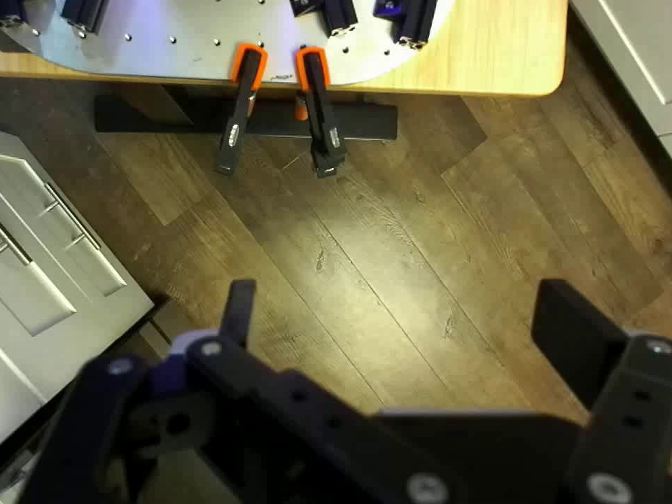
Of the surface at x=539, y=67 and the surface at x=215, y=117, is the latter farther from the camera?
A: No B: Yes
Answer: B
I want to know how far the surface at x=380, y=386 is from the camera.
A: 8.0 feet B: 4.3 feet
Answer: B
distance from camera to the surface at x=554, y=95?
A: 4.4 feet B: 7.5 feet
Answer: A
